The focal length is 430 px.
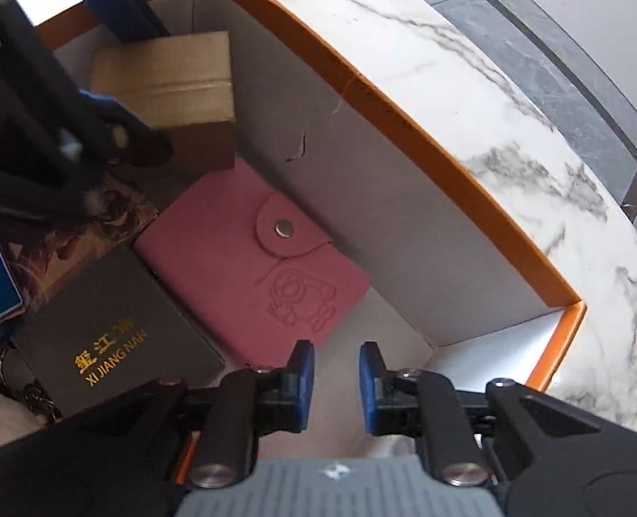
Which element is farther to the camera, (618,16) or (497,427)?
(618,16)

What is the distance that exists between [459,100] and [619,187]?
935 millimetres

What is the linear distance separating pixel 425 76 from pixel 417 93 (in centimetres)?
2.3

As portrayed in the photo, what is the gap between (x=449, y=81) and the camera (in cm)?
32.8

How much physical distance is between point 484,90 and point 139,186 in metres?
0.289

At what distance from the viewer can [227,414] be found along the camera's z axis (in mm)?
73

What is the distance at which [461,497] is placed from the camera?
0.166 feet

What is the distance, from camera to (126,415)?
0.243 feet

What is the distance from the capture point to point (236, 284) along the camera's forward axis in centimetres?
21.4

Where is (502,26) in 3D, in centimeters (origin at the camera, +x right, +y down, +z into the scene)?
(53.3, -68.4, 104.4)

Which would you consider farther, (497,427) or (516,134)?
(516,134)

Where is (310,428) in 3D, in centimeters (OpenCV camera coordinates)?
(-0.5, 9.2, 21.9)

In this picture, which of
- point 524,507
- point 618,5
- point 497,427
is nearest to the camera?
point 524,507

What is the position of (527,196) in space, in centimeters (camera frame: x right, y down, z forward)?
(16.4, -4.9, 30.8)

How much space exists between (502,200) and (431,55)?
0.145 m

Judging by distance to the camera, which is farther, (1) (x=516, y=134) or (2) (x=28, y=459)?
(1) (x=516, y=134)

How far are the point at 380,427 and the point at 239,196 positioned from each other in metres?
0.168

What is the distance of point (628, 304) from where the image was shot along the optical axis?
0.302m

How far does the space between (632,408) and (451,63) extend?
338 millimetres

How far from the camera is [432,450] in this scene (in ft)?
0.204

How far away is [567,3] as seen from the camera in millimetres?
1053

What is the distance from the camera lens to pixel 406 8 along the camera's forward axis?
351 mm

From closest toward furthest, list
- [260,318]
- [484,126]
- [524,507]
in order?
1. [524,507]
2. [260,318]
3. [484,126]
